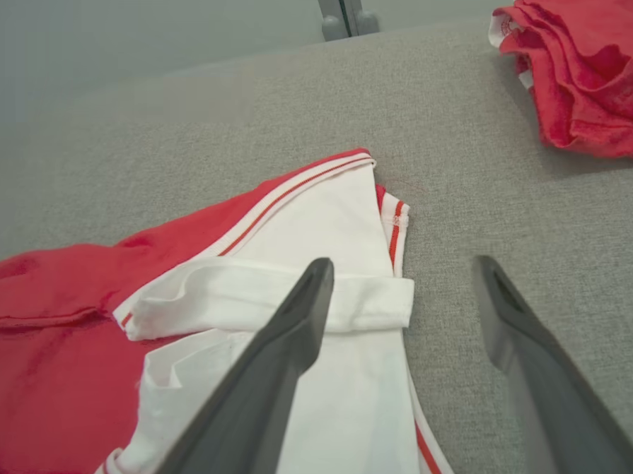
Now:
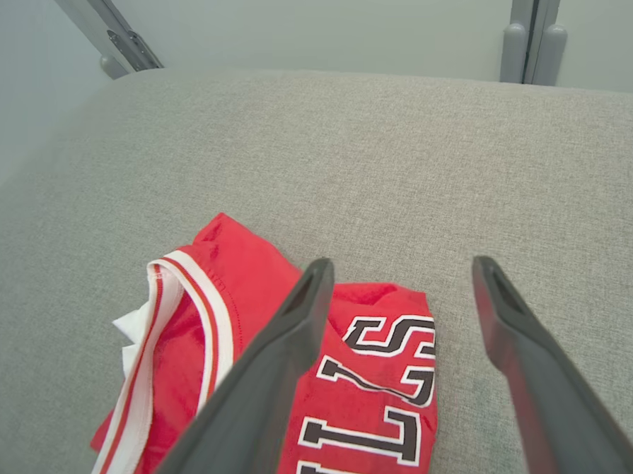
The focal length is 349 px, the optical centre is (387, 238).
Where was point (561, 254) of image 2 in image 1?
[331, 150]
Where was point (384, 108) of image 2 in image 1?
[172, 88]
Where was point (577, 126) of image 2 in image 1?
[350, 55]
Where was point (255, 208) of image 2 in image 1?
[27, 208]
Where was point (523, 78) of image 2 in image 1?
hidden
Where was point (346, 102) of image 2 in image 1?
[136, 94]
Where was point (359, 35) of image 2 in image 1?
[192, 63]
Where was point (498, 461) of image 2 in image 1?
hidden
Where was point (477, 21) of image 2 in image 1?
[296, 25]
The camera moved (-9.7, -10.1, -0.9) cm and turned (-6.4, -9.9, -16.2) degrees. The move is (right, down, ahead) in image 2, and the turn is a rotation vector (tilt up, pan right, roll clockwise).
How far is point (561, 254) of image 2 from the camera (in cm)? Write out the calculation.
In image 1: (331, 150)
Lens distortion: small
Without the rotation = (331, 150) rotated by (6.4, 9.9, 16.2) degrees = (423, 104)
Disparity in y = 104 - 254 = -150 px
Pixels from centre = 104 - 238 = -134 px
Depth = (focal length × move down - pixels from centre × move ahead) / disparity = (349 × (-10.1) - (-134) × (-0.9)) / (-150) = (-3524.9 - 120.6) / (-150) = -3645.5 / (-150) = 24.3 cm
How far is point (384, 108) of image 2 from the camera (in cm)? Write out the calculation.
In image 1: (172, 88)
Lens distortion: small
Without the rotation = (172, 88) rotated by (6.4, 9.9, 16.2) degrees = (290, 7)
Disparity in y = 7 - 108 = -101 px
Pixels from centre = 7 - 238 = -231 px
Depth = (focal length × move down - pixels from centre × move ahead) / disparity = (349 × (-10.1) - (-231) × (-0.9)) / (-101) = (-3524.9 - 207.9) / (-101) = -3732.8 / (-101) = 37.0 cm
